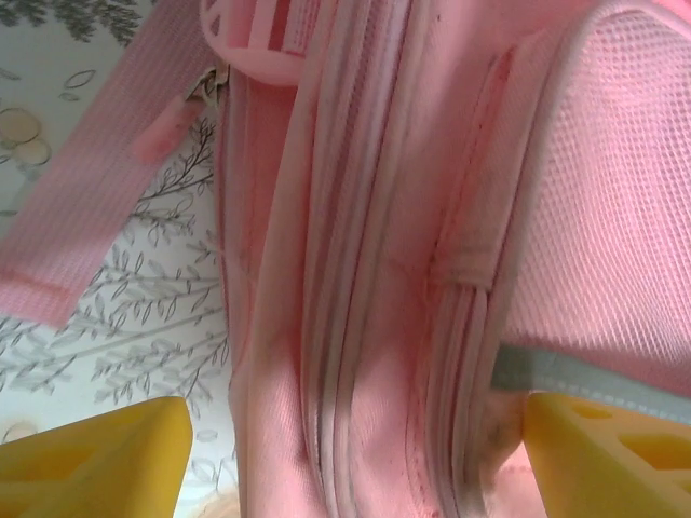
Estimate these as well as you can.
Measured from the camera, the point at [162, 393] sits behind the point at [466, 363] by 0.064 m.
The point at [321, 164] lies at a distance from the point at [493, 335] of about 0.048 m.
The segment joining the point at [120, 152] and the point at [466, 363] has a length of 0.120 m.
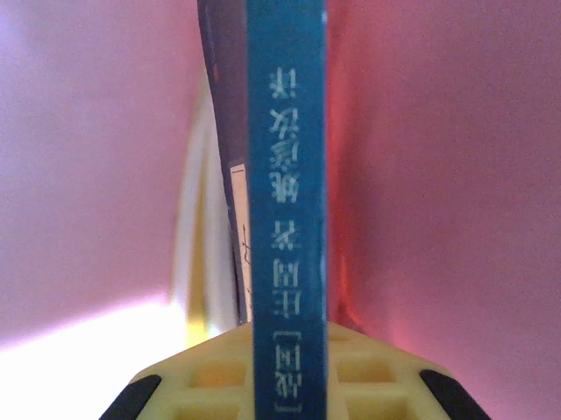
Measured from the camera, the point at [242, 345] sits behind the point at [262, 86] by 0.029 m.
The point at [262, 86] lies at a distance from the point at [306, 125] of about 0.008 m.
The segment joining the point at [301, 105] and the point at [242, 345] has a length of 0.054 m.
